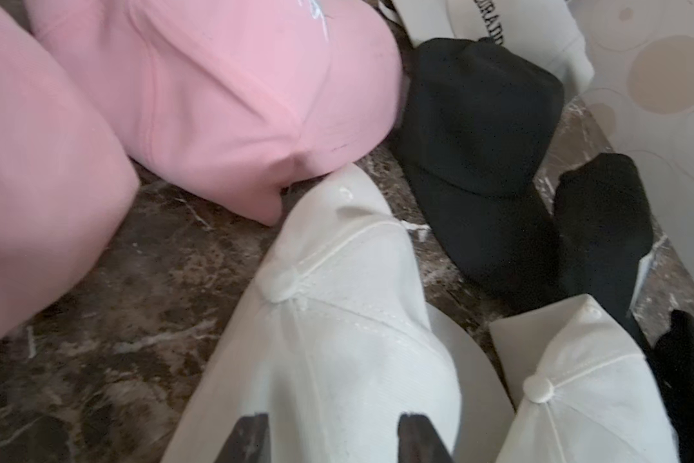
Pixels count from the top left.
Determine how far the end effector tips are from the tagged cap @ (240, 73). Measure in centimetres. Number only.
16.7
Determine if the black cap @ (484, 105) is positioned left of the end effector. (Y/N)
N
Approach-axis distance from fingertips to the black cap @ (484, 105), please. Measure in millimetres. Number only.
262
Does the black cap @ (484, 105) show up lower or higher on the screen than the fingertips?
higher
